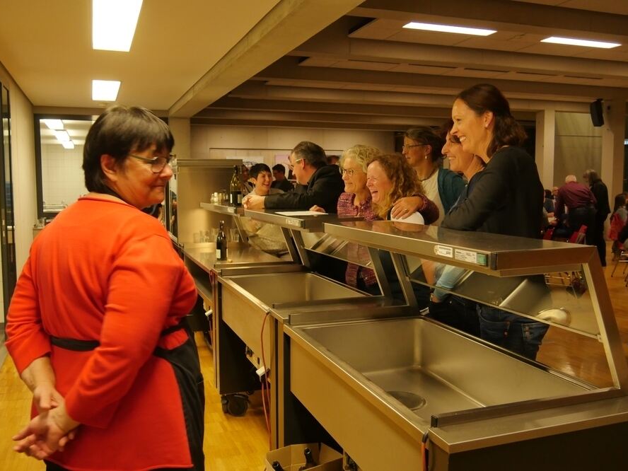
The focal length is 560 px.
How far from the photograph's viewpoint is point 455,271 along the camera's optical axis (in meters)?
1.82

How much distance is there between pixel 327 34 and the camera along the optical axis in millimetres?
5806

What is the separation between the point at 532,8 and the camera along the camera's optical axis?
208 inches

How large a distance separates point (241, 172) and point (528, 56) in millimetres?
4093

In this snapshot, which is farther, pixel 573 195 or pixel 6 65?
pixel 573 195

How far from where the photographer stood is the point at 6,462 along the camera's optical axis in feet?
9.23

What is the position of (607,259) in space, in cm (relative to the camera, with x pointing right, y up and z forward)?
(530, -43, 1009)

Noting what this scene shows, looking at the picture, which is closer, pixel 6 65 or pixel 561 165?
pixel 6 65

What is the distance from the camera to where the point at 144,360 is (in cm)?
115

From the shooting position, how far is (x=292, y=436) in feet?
7.70

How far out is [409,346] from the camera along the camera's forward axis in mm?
2176

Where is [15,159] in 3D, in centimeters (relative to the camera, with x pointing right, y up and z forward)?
(-298, 76, 551)

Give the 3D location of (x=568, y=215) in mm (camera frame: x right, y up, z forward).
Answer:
(3931, 311, 8603)

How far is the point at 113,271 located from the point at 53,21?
3.28 meters

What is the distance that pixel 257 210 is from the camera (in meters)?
3.17

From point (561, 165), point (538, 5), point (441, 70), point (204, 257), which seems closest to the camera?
point (204, 257)

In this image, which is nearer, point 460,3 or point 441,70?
point 460,3

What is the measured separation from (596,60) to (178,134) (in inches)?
235

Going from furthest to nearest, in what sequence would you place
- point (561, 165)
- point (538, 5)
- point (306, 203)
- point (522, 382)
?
point (561, 165) > point (538, 5) > point (306, 203) > point (522, 382)

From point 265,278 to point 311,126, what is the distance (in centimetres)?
1142

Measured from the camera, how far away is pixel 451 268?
1835 mm

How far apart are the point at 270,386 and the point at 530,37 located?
5091 mm

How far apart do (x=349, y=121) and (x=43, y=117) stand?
6499 millimetres
